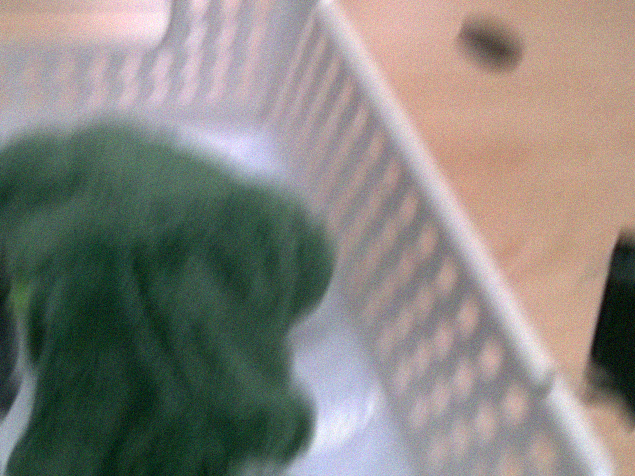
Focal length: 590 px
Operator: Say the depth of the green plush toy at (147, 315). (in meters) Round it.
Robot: 0.16 metres
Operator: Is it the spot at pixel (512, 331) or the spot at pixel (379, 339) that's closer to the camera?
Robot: the spot at pixel (512, 331)
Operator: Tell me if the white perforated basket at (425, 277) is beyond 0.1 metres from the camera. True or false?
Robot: true
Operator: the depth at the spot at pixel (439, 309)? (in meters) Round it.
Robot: 0.21 metres
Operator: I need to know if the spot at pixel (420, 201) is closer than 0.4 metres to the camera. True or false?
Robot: true
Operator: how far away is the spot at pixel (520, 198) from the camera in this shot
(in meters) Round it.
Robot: 0.35 metres
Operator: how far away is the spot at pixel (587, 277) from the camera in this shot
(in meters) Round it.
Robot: 0.33 metres
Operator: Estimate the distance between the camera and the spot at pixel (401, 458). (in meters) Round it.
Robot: 0.23 metres
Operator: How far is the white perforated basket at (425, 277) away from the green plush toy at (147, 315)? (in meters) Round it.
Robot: 0.10 metres
